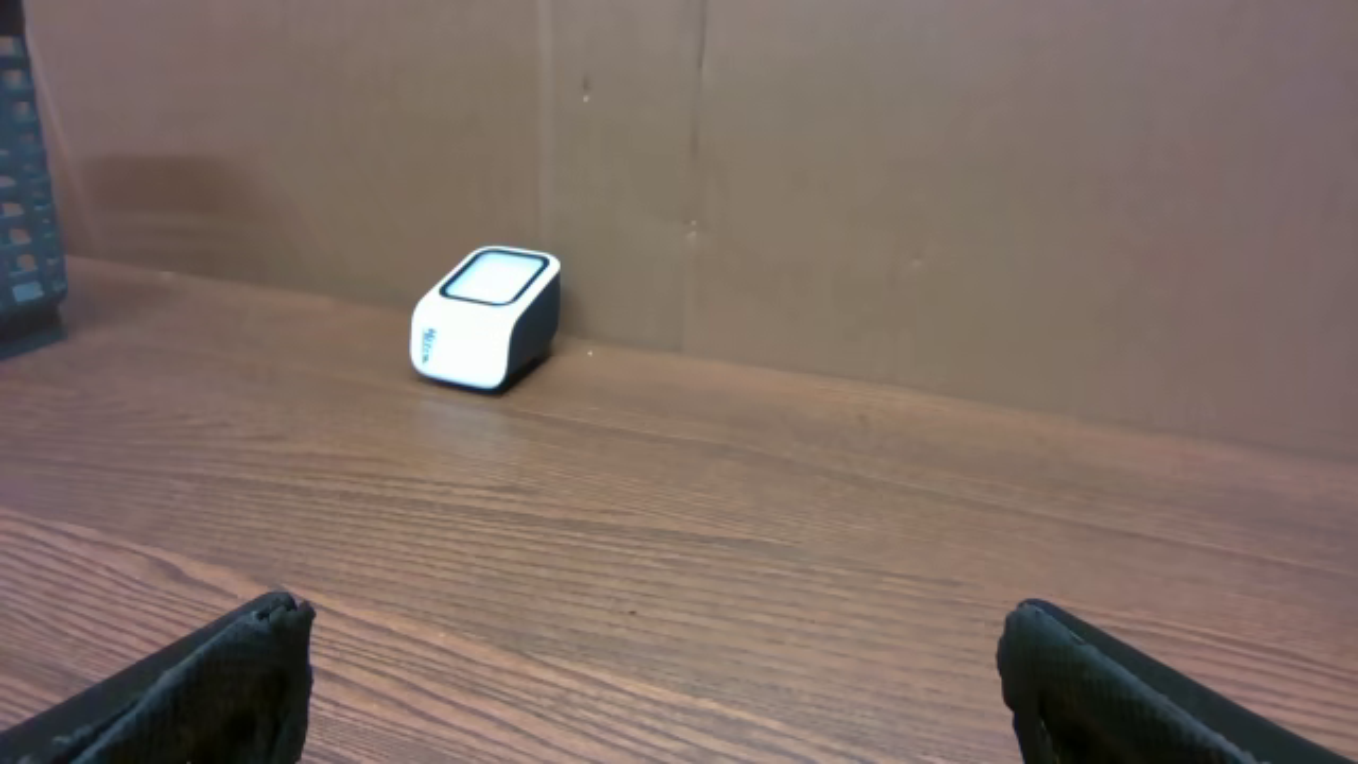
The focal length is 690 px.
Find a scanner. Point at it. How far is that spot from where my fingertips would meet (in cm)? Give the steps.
Where the fingertips would meet: at (671, 631), depth: about 9.5 cm
Scanner: at (486, 319), depth: about 54.0 cm
Forward = object depth - fingertip depth = 54.0 - 9.5 = 44.5 cm
Right of the fingertips: about -14.6 cm
Down from the fingertips: about -8.2 cm
Distance = sqrt(forward^2 + right^2 + down^2) = sqrt(44.5^2 + (-14.6)^2 + (-8.2)^2) = 47.5 cm
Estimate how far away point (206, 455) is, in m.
0.455
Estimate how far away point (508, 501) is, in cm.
43.1
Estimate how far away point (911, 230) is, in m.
0.563
